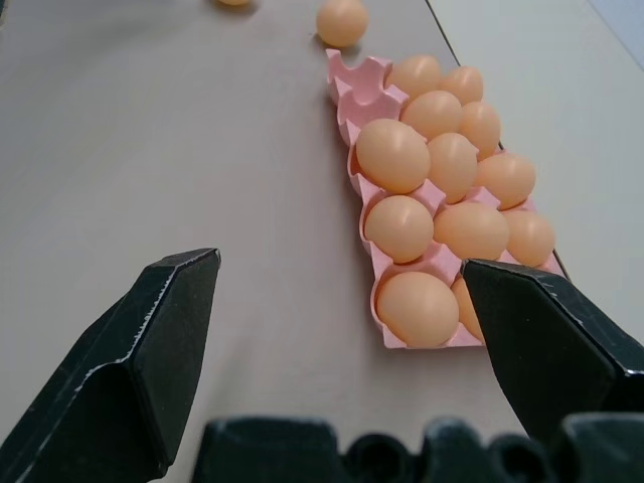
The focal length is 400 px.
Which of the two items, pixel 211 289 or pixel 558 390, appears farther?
pixel 211 289

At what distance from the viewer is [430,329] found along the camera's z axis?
197mm

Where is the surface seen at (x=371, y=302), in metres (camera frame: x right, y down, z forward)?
(0.029, 0.033, 0.212)

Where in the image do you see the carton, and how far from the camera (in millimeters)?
[347, 82], 302 millimeters

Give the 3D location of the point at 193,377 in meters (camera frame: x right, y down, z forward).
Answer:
(-0.025, 0.028, 0.082)

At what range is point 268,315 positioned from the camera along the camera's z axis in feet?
0.663

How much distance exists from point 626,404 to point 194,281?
0.076m

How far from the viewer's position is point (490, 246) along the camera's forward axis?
234mm

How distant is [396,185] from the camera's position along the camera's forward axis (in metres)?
0.237

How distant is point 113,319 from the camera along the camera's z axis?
62mm

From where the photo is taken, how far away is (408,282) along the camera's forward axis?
207 millimetres

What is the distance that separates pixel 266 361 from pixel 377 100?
0.652ft

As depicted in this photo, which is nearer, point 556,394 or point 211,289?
point 556,394

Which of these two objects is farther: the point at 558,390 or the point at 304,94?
the point at 304,94

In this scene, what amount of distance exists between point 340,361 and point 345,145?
160 mm

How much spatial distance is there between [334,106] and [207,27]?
11.7 cm

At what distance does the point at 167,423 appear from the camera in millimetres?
66

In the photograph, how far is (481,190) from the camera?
26.3cm
